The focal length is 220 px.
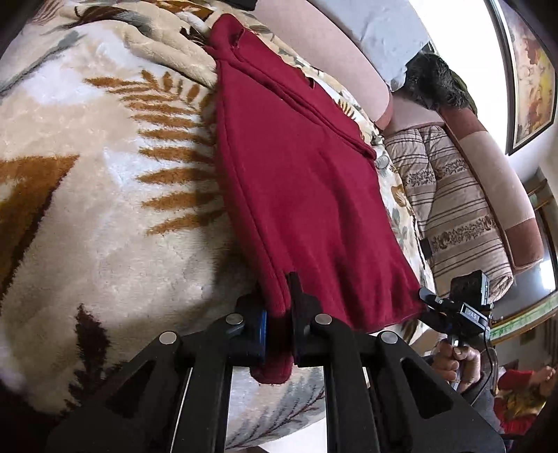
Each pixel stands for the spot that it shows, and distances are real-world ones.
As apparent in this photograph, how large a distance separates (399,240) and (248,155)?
39.6cm

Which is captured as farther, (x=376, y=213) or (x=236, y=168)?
(x=376, y=213)

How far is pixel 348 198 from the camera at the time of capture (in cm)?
23.8

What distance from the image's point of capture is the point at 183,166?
0.131 m

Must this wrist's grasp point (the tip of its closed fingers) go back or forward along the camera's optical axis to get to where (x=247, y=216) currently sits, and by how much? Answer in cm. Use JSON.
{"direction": "back", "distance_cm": 2.2}

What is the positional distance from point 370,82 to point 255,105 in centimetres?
68.4

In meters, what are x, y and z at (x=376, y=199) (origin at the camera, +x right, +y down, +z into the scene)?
(0.177, -0.050, 0.349)

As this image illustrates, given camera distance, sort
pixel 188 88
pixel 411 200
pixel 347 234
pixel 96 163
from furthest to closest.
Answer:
pixel 411 200 → pixel 347 234 → pixel 188 88 → pixel 96 163

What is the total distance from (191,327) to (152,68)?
0.210m

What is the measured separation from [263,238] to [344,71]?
2.343 ft

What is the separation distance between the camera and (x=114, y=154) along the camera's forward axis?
0.096m

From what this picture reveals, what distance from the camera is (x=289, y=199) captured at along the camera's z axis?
0.170 metres

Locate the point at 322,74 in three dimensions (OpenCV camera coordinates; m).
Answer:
(0.137, -0.458, 0.517)

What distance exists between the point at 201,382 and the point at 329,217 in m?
0.182

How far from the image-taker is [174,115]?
0.140 metres

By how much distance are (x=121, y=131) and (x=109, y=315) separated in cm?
11.0

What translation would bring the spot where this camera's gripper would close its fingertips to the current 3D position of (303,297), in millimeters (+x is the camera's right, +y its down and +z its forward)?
(13, -3, -36)

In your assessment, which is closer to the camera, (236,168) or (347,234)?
(236,168)

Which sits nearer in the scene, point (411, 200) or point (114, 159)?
point (114, 159)

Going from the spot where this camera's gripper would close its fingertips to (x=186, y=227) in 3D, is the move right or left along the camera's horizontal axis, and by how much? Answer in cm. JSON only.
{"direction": "left", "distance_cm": 5.1}

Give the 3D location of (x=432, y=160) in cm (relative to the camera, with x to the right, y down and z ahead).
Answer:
(64.9, -28.3, 69.5)

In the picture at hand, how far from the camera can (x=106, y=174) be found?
3.53 inches

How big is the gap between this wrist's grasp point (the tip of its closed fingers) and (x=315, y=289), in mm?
34

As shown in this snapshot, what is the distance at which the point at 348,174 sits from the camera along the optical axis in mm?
281

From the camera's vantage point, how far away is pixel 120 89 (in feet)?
0.345

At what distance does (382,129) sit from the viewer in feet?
2.546

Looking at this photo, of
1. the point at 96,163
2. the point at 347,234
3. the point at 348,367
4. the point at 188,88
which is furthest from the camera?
the point at 347,234
